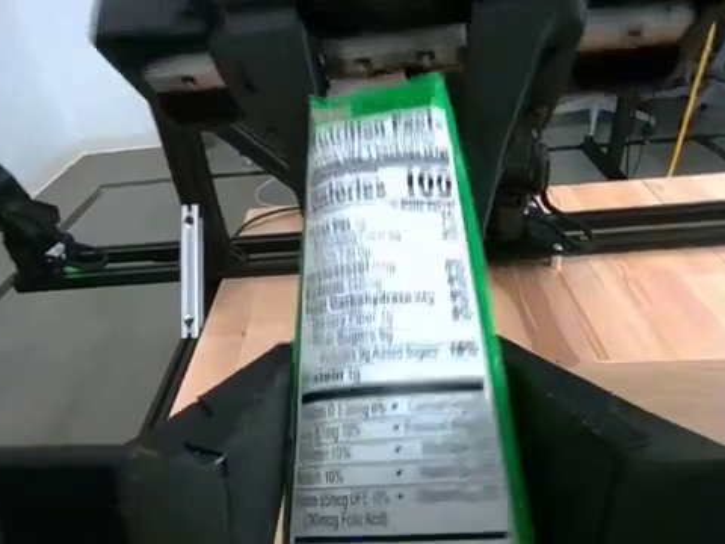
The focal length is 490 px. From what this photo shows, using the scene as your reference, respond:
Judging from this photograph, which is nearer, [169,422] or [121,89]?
[169,422]

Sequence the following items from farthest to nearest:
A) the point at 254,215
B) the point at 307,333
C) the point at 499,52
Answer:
the point at 254,215
the point at 499,52
the point at 307,333

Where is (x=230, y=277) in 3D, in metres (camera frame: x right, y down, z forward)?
(-0.171, 0.007, 0.625)

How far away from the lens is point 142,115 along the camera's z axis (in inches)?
129.73

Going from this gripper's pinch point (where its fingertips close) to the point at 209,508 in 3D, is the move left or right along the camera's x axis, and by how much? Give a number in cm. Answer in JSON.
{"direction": "left", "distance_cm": 2.4}

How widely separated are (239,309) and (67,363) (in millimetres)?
1519

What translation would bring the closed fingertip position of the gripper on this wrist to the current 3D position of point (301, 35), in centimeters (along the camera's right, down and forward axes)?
(-2.4, -8.3, 2.3)

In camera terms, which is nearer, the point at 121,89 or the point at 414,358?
the point at 414,358

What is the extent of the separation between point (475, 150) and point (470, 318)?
0.204 ft

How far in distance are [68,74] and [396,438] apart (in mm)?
3755

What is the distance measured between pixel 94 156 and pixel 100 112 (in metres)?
0.392

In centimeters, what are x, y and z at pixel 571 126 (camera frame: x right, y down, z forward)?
(135.2, -94.3, 318.2)

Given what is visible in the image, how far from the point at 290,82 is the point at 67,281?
619 millimetres

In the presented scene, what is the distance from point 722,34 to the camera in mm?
1928

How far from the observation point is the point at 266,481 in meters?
0.076

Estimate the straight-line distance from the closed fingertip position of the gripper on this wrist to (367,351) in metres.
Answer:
0.025

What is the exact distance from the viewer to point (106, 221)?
2602 millimetres

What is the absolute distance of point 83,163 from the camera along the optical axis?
337.1 centimetres

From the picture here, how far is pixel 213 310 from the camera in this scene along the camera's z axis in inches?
22.57

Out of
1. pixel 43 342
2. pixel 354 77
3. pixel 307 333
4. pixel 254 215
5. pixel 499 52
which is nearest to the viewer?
pixel 307 333

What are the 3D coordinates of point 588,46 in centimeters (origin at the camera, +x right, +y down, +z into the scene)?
(7.0, -7.0, 15.3)

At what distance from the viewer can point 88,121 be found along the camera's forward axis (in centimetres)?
324.9

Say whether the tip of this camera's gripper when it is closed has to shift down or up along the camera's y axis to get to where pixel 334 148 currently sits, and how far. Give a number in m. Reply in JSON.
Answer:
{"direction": "up", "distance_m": 0.045}

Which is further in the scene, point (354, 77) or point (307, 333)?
point (354, 77)

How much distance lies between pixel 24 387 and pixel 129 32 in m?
1.932

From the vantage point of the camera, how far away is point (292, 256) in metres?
0.637

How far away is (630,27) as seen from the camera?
0.145 meters
